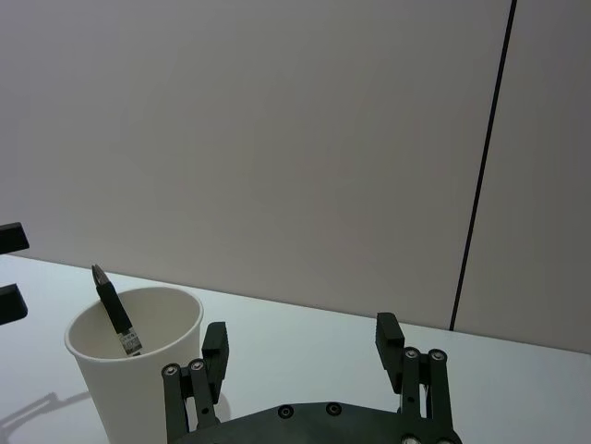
Q1. Tell me how far it is between point [94, 374] and point [108, 61]. (in meters)
A1. 0.36 m

Q2. What's the depth to point [567, 361]? (in meters)
A2. 0.37 m

Q3. Estimate the distance between the camera and point [108, 61]. (in meters)
A3. 0.42 m

Q4. Is the gap between the camera and point [232, 367] smaller than 0.2 m?
A4. No

